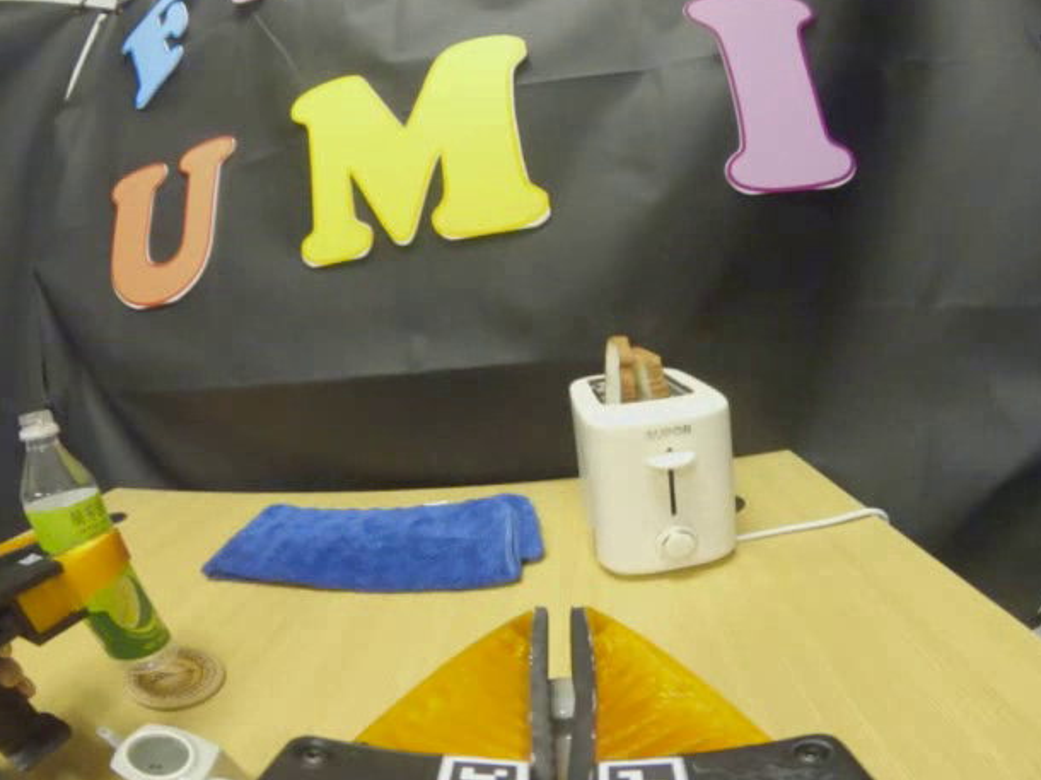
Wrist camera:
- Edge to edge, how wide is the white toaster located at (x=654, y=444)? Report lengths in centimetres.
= 11.3
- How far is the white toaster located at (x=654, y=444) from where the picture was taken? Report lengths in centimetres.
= 39.8
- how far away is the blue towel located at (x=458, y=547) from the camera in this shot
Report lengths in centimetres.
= 49.8
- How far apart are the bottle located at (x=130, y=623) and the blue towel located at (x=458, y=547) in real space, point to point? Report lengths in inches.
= 12.1
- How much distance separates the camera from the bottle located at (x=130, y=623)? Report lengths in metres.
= 0.243
